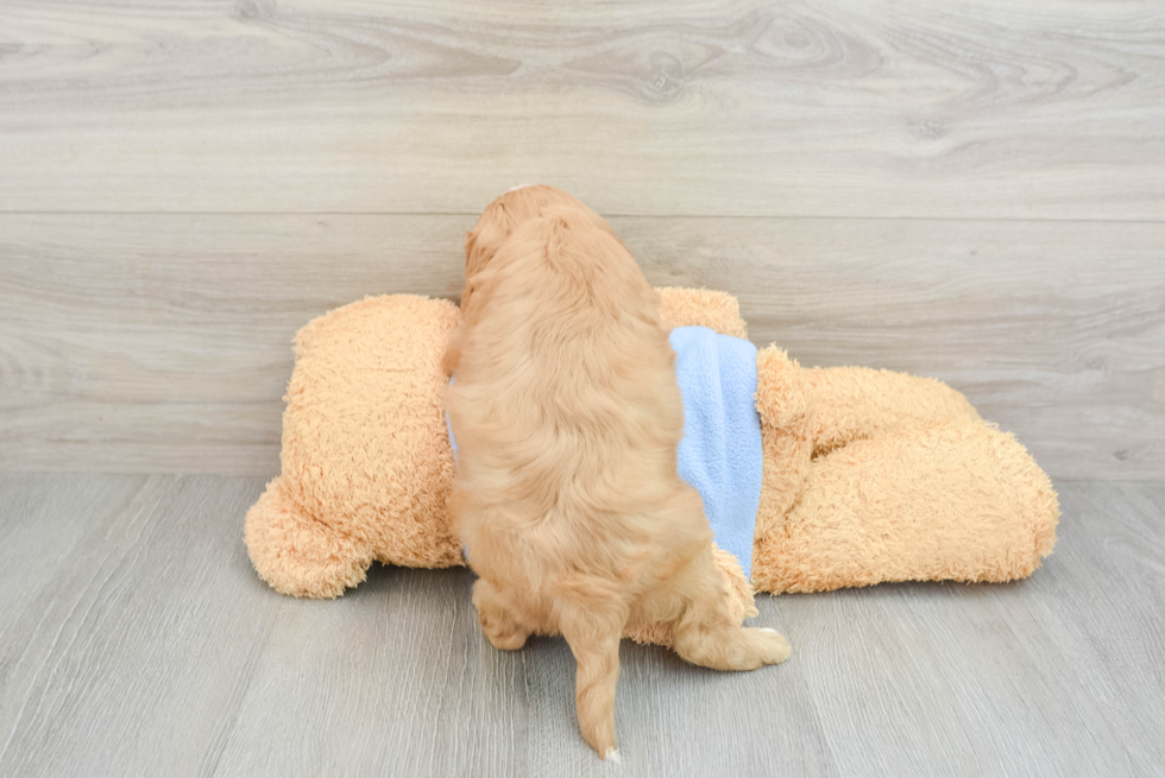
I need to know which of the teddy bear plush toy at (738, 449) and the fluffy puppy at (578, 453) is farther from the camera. The teddy bear plush toy.
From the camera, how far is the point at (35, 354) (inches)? Its depth is about 29.2 inches.
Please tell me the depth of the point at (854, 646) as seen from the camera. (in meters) Around 0.606 meters.
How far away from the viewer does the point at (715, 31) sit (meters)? 0.652 meters, roughly.
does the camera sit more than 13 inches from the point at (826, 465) Yes
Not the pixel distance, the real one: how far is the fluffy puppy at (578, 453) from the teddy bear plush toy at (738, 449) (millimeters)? About 120 millimeters, straight-line.
